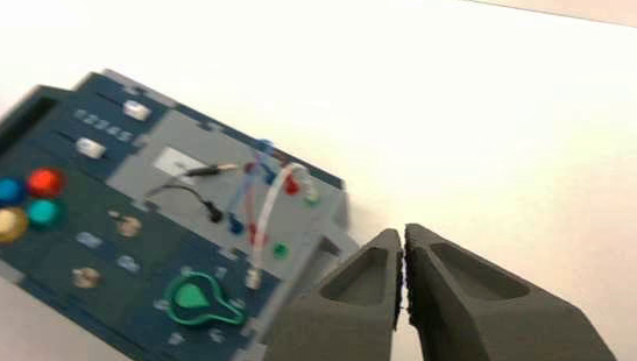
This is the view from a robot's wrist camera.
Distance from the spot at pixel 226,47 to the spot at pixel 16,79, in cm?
roughly 26.9 cm

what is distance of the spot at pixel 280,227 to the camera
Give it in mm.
roughly 457 mm

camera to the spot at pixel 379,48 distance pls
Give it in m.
roughly 0.654 m

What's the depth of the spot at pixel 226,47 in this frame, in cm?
roughly 67.5 cm

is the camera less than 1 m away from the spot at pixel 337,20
yep

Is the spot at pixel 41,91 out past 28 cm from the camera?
yep

